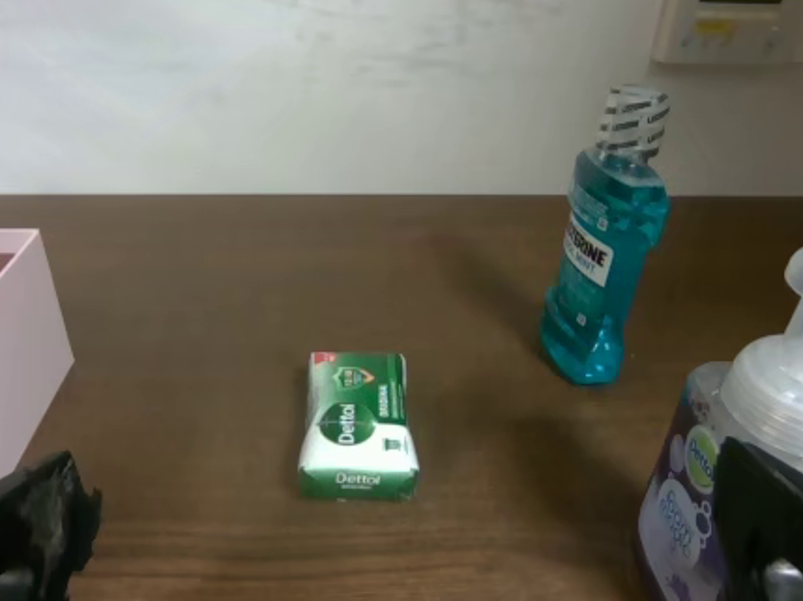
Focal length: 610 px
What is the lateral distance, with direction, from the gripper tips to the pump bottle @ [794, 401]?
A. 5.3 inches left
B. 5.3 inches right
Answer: B
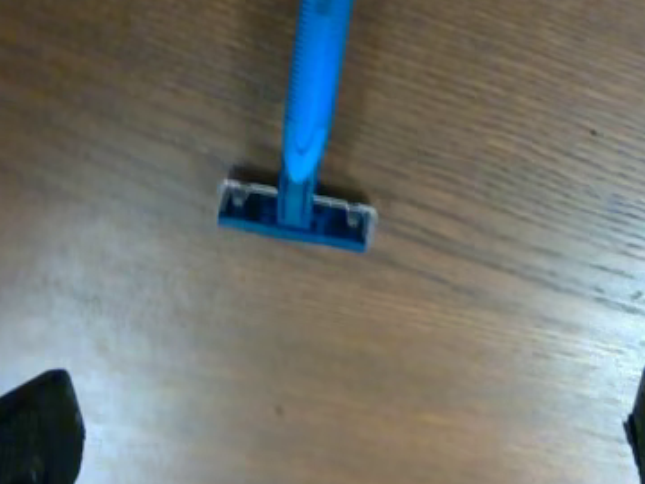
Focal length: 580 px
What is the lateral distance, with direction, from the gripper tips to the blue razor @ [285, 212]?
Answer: 0.7 inches left
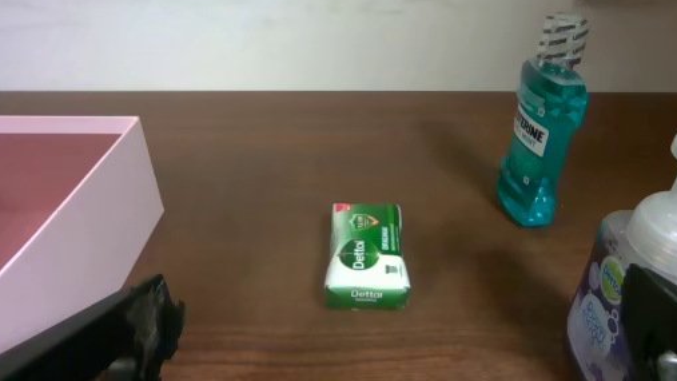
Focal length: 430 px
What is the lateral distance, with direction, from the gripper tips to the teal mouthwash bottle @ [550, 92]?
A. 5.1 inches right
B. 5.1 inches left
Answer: A
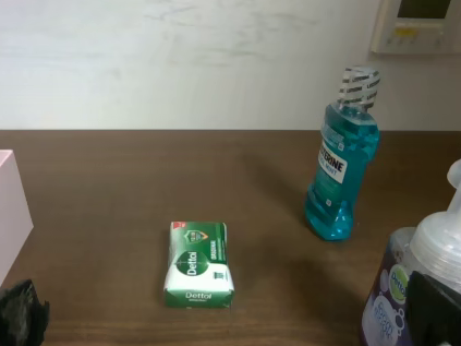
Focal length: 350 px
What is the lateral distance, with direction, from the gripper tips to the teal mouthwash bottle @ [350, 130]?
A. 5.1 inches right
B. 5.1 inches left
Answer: A
